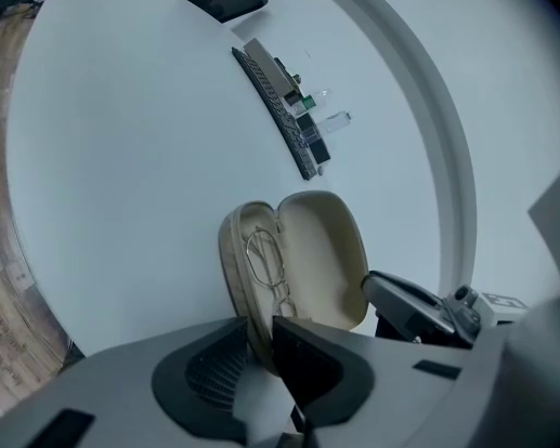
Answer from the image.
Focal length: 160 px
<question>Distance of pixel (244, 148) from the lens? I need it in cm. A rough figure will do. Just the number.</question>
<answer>22</answer>
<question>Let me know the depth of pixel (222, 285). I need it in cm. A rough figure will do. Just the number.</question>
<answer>12</answer>
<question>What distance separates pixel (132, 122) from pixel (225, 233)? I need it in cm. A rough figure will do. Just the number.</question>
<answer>12</answer>
